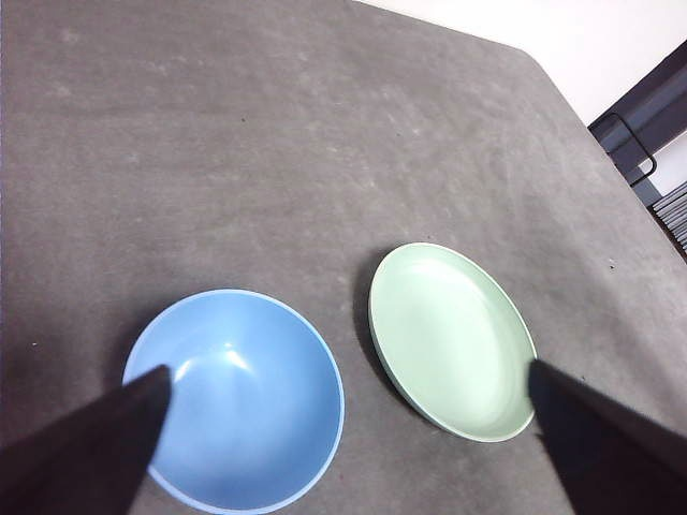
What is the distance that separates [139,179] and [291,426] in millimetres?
230

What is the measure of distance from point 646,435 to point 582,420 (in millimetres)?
13

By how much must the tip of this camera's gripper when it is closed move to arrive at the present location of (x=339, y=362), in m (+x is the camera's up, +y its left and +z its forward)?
(-0.057, 0.011, 0.280)

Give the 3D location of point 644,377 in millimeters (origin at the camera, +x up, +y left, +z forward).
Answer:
(-154, -378, 633)

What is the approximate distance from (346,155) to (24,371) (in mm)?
376

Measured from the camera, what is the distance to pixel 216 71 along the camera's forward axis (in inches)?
20.30

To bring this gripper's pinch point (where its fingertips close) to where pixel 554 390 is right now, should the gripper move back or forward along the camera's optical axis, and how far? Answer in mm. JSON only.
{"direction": "back", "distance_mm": 18}

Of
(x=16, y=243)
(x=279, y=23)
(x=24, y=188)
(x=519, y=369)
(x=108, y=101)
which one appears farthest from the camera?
(x=279, y=23)

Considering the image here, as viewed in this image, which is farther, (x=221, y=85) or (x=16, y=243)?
(x=221, y=85)

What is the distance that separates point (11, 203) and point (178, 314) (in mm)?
146

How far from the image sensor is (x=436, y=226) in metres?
0.57

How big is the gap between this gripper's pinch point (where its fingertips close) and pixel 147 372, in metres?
0.05

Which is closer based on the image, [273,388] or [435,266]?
[273,388]

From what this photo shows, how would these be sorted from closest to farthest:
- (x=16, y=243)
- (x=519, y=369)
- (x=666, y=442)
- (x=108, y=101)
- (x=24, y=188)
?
(x=666, y=442) < (x=16, y=243) < (x=24, y=188) < (x=108, y=101) < (x=519, y=369)

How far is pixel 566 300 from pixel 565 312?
2.2cm

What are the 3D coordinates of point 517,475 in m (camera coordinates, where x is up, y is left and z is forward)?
(-0.194, -0.148, 0.436)

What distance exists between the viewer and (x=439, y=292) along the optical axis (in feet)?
1.67

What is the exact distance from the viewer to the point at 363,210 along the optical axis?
52.2 cm

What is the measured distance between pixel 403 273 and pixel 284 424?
206mm

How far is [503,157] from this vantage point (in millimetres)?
759

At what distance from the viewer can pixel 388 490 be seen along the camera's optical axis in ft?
1.20

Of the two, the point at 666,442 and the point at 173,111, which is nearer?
the point at 666,442

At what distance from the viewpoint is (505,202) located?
687 millimetres

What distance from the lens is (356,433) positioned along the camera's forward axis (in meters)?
0.38

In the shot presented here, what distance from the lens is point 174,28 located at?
517 mm

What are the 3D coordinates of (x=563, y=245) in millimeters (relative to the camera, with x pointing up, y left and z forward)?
(19, -305, 708)

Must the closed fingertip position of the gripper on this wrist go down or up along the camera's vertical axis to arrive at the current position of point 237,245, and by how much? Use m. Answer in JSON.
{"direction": "up", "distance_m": 0.041}
